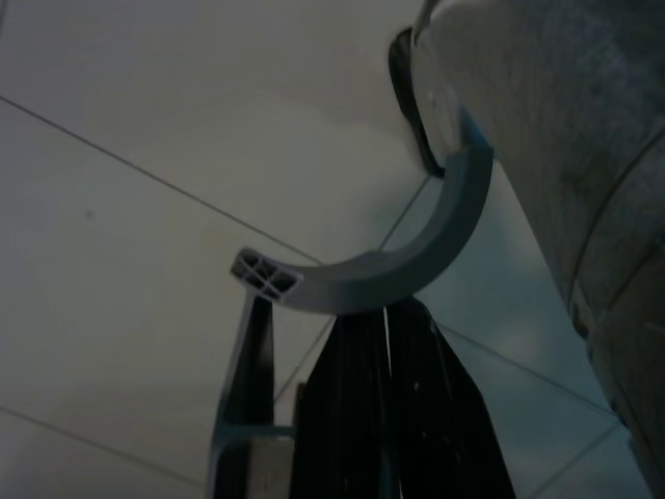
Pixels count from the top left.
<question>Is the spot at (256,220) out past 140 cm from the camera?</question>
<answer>no</answer>
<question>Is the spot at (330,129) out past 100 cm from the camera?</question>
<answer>no</answer>
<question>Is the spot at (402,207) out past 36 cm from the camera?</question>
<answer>yes</answer>
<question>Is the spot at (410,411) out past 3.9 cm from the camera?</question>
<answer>yes</answer>
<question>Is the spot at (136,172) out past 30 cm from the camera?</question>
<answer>yes</answer>
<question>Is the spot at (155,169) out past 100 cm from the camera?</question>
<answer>no</answer>
